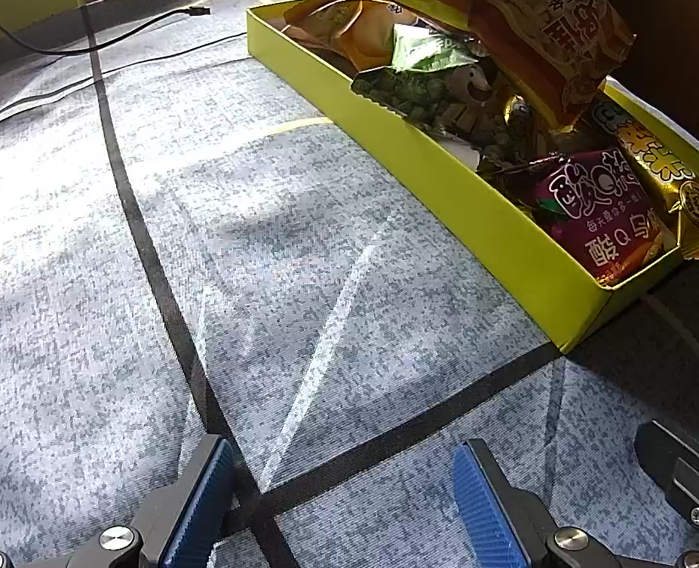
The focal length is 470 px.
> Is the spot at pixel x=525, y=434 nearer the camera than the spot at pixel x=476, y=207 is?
yep
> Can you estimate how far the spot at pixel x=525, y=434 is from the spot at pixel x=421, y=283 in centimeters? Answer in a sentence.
The actual distance between the spot at pixel x=421, y=283 and the spot at pixel x=525, y=434 is close to 6.3 centimetres.
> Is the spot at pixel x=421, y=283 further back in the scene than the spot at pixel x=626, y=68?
nope
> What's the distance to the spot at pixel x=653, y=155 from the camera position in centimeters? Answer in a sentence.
From the lens, the spot at pixel x=653, y=155 is about 15.0 centimetres away.
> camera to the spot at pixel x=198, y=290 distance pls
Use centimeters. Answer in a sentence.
As far as I can tell, the spot at pixel x=198, y=290 is 15.4 centimetres from the camera.
